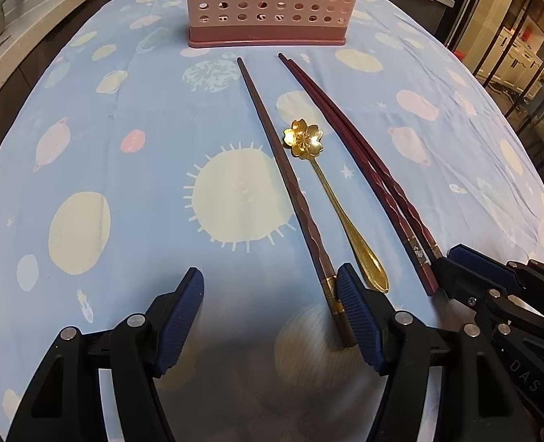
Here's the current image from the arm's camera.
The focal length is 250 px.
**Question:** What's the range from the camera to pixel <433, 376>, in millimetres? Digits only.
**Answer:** 108

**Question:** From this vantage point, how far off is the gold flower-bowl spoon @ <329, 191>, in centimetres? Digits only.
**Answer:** 15.1

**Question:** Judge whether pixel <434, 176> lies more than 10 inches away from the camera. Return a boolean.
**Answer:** false

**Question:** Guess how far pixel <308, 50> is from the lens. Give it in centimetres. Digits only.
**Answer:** 21.9

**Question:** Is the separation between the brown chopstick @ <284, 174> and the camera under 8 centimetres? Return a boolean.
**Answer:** false

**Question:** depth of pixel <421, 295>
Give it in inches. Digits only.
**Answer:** 5.1

